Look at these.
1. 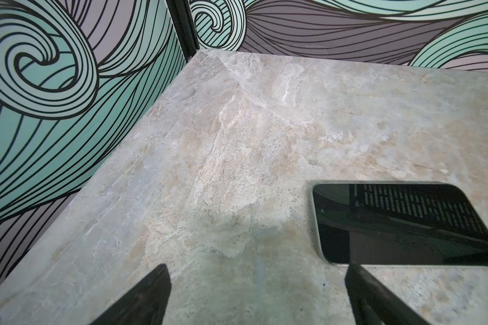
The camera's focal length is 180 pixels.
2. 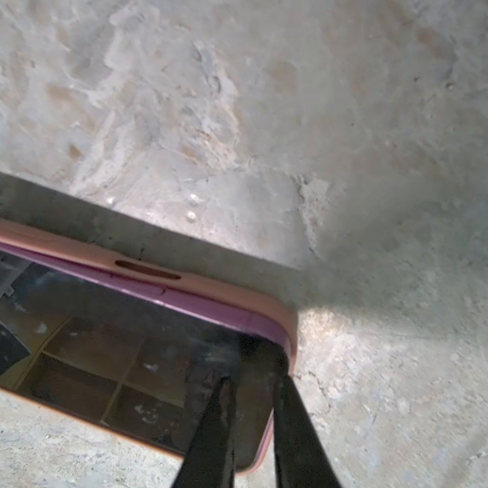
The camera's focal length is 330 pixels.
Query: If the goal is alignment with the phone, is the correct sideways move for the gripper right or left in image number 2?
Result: Left
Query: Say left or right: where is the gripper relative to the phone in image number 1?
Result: Left
